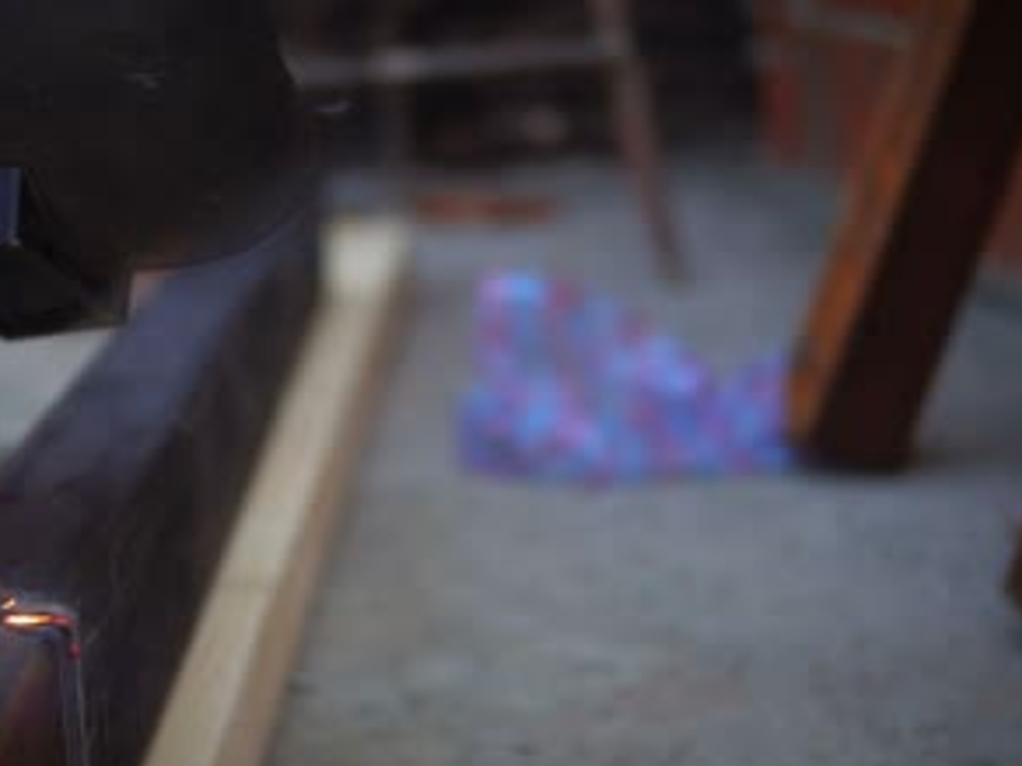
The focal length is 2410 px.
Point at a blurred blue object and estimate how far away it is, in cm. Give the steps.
Pixel: (607, 393)
Edge pixels: (474, 362), (785, 442)
Apparent size = √((785 − 474)² + (442 − 362)²) = 321 px
True size ≈ 35.0 cm
Distance = focal length × true size / apparent size = 2410 × 35.0 / 321 = 262.8 cm
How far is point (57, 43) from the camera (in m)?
1.69
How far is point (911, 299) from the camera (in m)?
2.37
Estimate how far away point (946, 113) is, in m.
2.31
